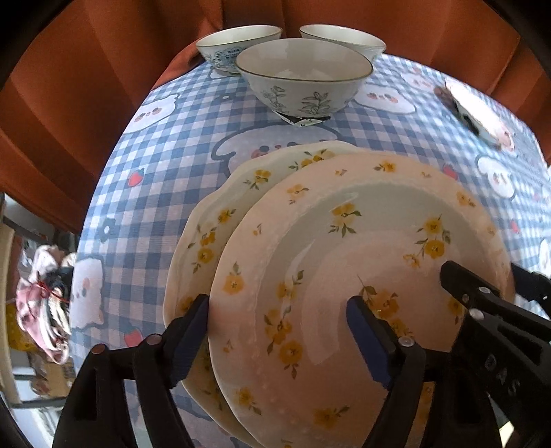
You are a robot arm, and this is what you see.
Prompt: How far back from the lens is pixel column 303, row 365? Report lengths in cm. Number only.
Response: 11

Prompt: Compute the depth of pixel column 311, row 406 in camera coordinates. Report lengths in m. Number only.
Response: 0.10

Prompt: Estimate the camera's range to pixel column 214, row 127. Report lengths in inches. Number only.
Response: 8

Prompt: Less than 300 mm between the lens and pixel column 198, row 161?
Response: Yes

